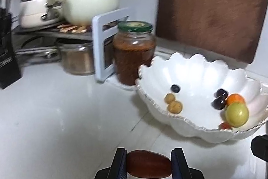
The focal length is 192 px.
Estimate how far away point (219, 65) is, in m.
0.467
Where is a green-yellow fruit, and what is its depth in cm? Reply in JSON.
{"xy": [236, 113], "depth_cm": 33.3}
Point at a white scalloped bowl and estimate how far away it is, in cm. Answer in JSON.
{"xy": [192, 76], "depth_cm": 47.3}
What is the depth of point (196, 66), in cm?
47.7
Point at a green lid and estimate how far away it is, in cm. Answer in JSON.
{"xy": [135, 27], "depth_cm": 39.0}
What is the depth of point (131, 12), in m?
0.506
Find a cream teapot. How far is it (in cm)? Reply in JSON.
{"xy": [89, 0], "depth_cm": 39.8}
